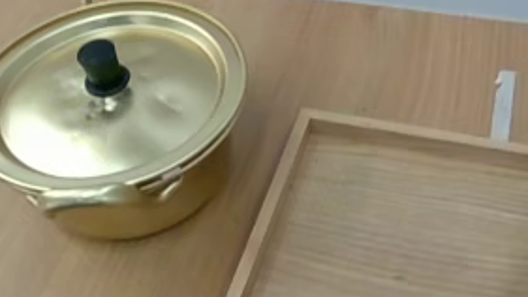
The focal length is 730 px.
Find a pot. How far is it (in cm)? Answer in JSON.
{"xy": [106, 113], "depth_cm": 41.9}
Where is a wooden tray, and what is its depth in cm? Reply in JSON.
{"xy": [403, 237], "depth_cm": 42.6}
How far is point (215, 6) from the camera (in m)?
0.60
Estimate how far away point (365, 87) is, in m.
0.53
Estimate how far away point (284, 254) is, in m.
0.42
